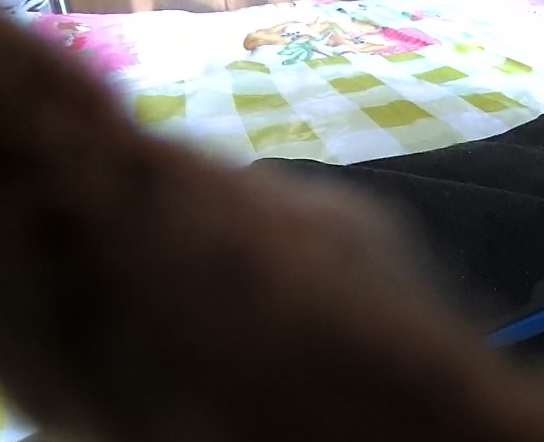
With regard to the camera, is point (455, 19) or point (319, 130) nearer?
point (319, 130)

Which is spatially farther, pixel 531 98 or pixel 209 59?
pixel 209 59

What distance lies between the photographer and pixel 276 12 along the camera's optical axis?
107.5cm

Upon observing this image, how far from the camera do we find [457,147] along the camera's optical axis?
0.320 metres

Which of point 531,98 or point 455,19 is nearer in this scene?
point 531,98

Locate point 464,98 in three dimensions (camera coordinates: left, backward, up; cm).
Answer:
(-20.0, -45.4, 13.3)

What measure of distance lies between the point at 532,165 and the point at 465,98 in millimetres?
205

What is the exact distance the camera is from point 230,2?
2215mm

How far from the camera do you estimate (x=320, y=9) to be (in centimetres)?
108.6

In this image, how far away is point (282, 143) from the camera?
402 millimetres

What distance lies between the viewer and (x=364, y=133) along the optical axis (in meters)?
0.403

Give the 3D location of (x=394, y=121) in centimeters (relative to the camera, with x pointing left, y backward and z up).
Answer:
(-11.1, -41.6, 9.3)

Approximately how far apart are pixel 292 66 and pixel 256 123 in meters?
0.206

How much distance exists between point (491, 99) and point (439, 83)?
7.5 centimetres

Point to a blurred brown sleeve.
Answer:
(158,287)

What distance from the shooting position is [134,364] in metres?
0.065

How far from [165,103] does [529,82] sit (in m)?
0.431

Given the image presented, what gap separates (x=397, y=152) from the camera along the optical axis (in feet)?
1.187
